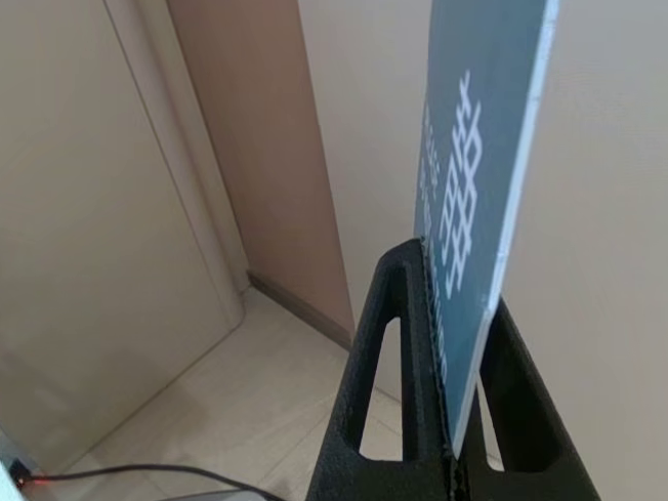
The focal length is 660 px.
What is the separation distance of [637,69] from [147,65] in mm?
665

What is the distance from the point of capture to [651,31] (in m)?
0.414

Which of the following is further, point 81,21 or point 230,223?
point 230,223

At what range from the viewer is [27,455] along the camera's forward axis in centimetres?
98.0

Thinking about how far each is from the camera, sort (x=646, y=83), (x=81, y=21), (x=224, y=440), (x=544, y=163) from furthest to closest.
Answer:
(x=224, y=440), (x=81, y=21), (x=544, y=163), (x=646, y=83)

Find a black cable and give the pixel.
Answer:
(157, 467)

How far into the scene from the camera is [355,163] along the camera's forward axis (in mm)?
729

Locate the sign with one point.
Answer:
[475,165]

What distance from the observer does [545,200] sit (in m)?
0.564

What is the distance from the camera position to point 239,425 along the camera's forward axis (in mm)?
1042

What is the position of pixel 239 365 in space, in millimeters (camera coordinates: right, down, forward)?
(-160, 197, 1124)

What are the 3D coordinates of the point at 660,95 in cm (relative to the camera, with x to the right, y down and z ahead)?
(21.5, -10.1, 43.5)

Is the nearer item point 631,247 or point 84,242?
point 631,247

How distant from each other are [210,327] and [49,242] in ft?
1.095

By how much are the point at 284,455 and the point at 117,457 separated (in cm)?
27.9

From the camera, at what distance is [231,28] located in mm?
831

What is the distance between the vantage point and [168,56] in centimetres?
93.7

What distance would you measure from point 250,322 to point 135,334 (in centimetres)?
21.0

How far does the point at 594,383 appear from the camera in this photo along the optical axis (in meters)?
0.671
